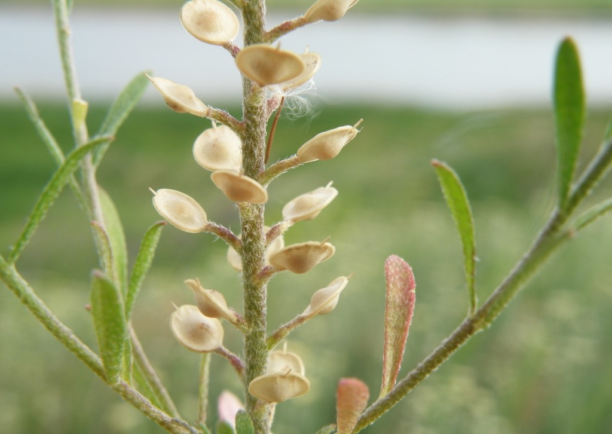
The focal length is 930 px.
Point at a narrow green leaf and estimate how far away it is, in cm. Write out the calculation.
Pixel: (568, 113)
Endpoints: (562, 208), (569, 37)
Size in pixels = √((569 − 562)² + (208 − 37)²) = 171 px
Real size ≈ 1.0 cm
Depth = focal length × real size / size in pixels = 930 × 1.0 / 171 = 5.4 cm
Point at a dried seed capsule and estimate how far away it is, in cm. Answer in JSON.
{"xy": [269, 64], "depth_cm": 5.8}
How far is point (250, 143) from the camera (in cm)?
6.4
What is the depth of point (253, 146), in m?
0.064
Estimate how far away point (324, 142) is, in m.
0.065
